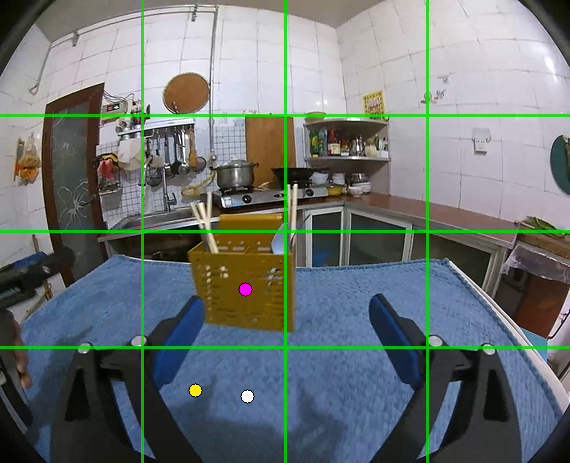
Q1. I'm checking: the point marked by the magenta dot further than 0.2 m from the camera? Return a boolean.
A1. true

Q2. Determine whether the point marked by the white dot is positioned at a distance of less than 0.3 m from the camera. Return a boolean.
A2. true

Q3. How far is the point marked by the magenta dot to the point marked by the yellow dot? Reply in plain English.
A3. Looks like 0.160 m.

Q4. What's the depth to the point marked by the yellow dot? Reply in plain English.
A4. Looks like 0.199 m.

